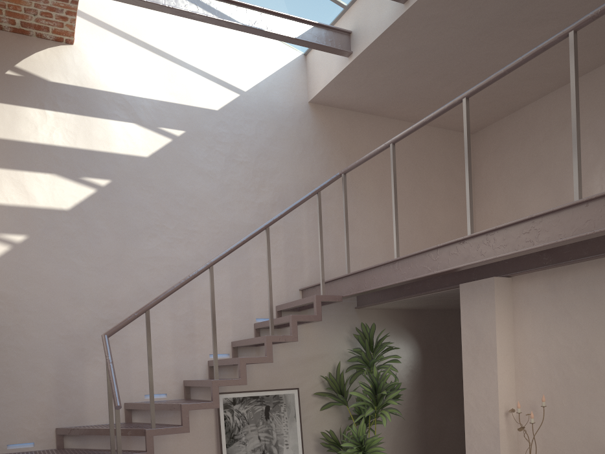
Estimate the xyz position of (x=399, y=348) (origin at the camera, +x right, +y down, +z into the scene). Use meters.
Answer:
(1.15, 1.40, 6.79)

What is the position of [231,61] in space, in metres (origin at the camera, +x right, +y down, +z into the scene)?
(-0.71, -1.61, 6.64)

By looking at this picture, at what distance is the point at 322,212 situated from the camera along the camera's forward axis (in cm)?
672

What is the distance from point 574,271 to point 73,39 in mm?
4711

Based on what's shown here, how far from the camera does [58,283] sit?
210 inches

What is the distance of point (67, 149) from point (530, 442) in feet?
15.3

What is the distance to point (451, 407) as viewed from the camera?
6.94 m

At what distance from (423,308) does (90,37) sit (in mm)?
4311

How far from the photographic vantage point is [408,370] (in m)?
6.78

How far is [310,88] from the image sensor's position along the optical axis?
6.91m

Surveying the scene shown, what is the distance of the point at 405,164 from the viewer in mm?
7384

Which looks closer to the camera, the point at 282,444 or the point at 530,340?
the point at 530,340

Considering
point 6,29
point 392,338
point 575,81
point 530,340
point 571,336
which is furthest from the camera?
point 392,338

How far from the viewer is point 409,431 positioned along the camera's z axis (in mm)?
6598

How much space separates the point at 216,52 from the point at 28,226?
2577 mm

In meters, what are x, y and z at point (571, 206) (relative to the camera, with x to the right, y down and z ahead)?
(1.50, -0.11, 3.38)

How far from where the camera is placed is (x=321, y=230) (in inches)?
221

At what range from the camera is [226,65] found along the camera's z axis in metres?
6.60

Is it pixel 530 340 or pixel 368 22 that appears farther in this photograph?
pixel 368 22

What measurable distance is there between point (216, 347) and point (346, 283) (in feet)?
4.59

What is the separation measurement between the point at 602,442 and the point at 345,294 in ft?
8.52

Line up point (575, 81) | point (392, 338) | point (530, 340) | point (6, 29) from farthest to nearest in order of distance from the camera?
point (392, 338), point (6, 29), point (530, 340), point (575, 81)
